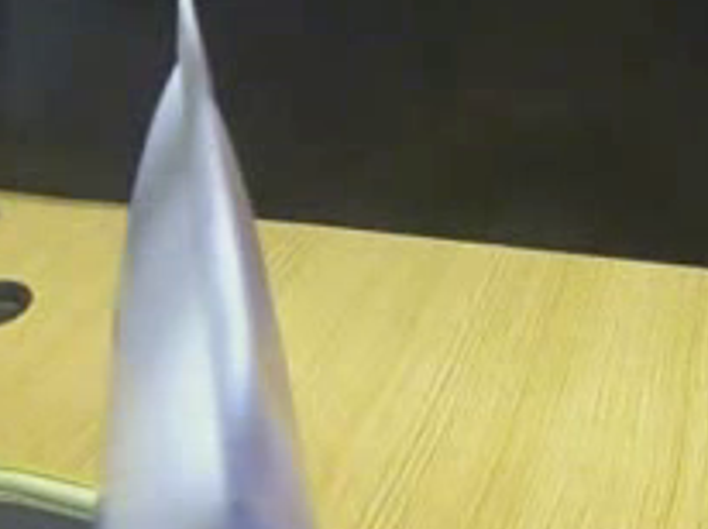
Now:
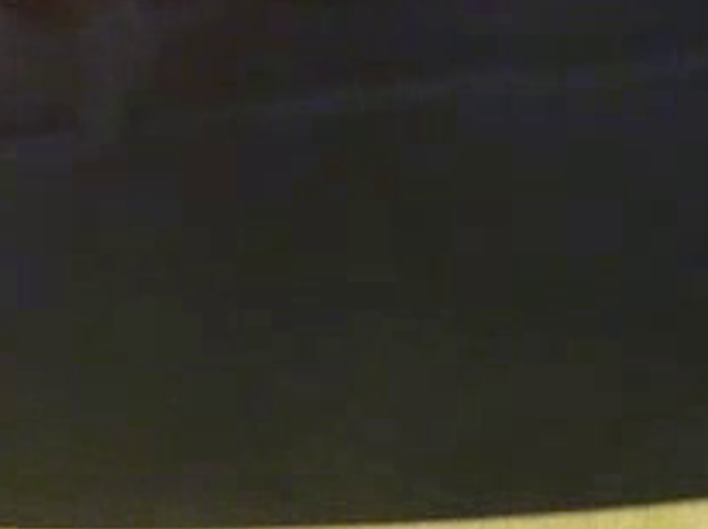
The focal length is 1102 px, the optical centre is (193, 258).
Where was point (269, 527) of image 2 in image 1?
out of view
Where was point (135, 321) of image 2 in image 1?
out of view
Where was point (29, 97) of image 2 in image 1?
out of view
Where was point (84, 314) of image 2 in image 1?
out of view
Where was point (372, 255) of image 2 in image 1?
out of view
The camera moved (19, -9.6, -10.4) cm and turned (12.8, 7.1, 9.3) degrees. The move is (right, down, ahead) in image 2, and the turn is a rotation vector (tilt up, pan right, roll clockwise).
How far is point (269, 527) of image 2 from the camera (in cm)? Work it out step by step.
Same point in image 1: out of view, so can't triangulate
Depth: about 63.8 cm
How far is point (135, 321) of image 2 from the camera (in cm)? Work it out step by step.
Same point in image 1: out of view, so can't triangulate
Depth: about 57.6 cm
